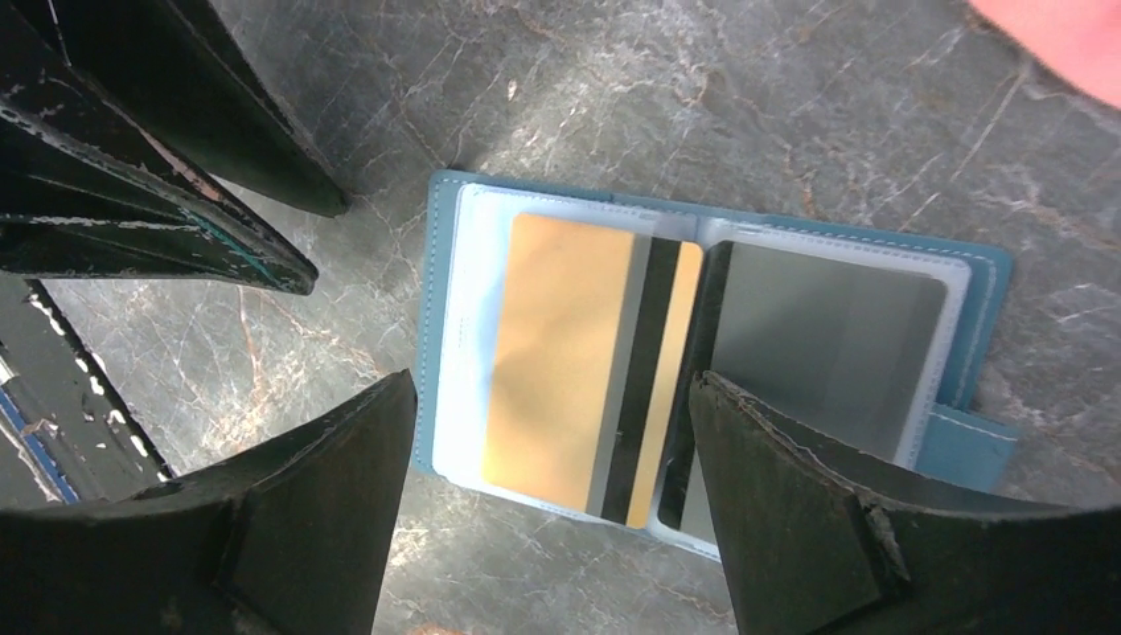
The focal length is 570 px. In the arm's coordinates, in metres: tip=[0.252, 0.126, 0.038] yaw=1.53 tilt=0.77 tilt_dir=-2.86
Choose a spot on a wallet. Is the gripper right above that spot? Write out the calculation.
Wallet: pixel (604, 294)
Going straight down, the gripper lands at: (570, 367)
Error right in the image ≈ 0.010 m
Error up in the image ≈ 0.021 m
Image right, in the arm's axes = (cos(yaw), sin(yaw)) = (cos(1.53), sin(1.53)) = (0.041, 0.999)
Image up, in the arm's axes = (-sin(yaw), cos(yaw)) = (-0.999, 0.041)
Move = error right × image right + error up × image up = 0.010 × (0.041, 0.999) + 0.021 × (-0.999, 0.041) = (-0.021, 0.011) m
Goal = tip + move = (0.252, 0.126) + (-0.021, 0.011) = (0.231, 0.137) m
Distance to move = √((-0.021)² + 0.011²) = 0.024 m
Lined up (within 0.02 m)? 0.024 ≥ 0.02, so no
